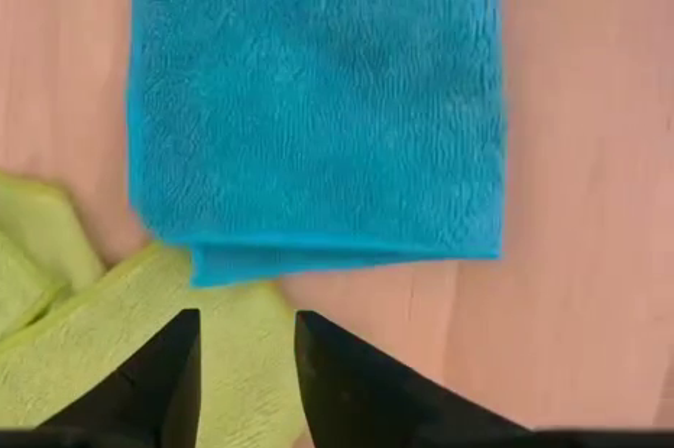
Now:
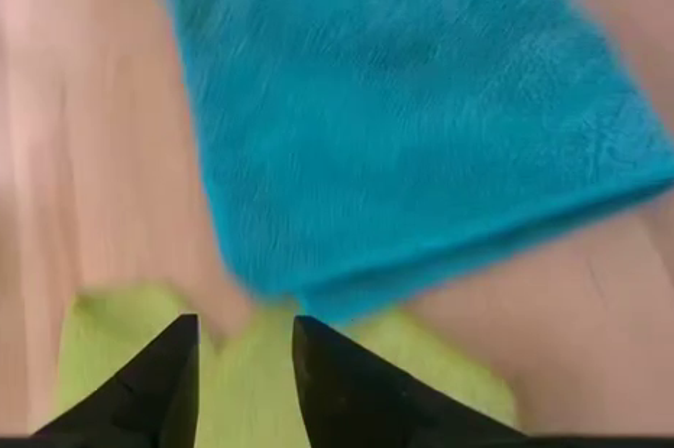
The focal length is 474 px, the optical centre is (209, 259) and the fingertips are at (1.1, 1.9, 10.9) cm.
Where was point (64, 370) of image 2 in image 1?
out of view
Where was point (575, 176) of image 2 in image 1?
[438, 236]
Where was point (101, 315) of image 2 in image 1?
out of view
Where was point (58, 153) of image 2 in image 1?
out of view
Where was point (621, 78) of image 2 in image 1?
[499, 172]
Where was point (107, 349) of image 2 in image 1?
out of view
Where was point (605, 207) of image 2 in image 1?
[442, 251]
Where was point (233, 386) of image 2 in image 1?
[111, 309]
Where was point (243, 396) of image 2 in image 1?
[118, 320]
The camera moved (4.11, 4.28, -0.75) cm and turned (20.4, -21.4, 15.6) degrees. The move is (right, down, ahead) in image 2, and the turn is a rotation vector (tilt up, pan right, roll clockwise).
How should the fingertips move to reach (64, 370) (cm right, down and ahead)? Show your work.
In image 1: out of view, so can't triangulate
Depth by eye ≈ 23.9 cm
Right of the camera = (x − centre x) × depth ÷ focal length = (64 − 209) × 23.9 ÷ 474 = -7.3 cm
Down from the camera = (y − centre y) × depth ÷ focal length = (370 − 259) × 23.9 ÷ 474 = 5.6 cm
Offset = (right, down, depth) − fingertips = (-7.3, 5.6, 23.9) − (1.1, 1.9, 10.9) = (-8.4, 3.7, 13.0) cm
Between the fingers? no
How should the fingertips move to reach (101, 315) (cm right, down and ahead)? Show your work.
In image 1: out of view, so can't triangulate
Depth by eye ≈ 23.8 cm
Right of the camera = (x − centre x) × depth ÷ focal length = (101 − 209) × 23.8 ÷ 474 = -5.4 cm
Down from the camera = (y − centre y) × depth ÷ focal length = (315 − 259) × 23.8 ÷ 474 = 2.8 cm
Offset = (right, down, depth) − fingertips = (-5.4, 2.8, 23.8) − (1.1, 1.9, 10.9) = (-6.5, 0.9, 12.9) cm
Between the fingers? no
